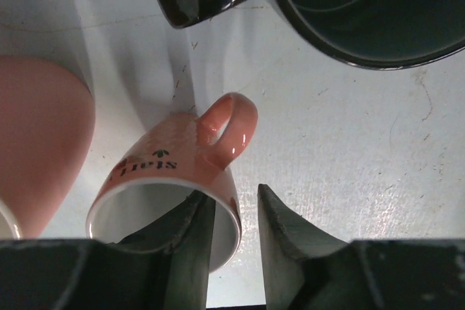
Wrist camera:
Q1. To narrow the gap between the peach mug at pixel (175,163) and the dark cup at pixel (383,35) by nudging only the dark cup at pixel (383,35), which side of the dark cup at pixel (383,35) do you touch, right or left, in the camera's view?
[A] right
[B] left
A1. [A] right

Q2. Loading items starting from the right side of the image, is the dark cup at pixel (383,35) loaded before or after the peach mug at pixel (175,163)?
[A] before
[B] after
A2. [A] before

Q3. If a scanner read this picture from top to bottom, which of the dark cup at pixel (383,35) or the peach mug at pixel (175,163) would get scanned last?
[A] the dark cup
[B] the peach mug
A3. [B] the peach mug

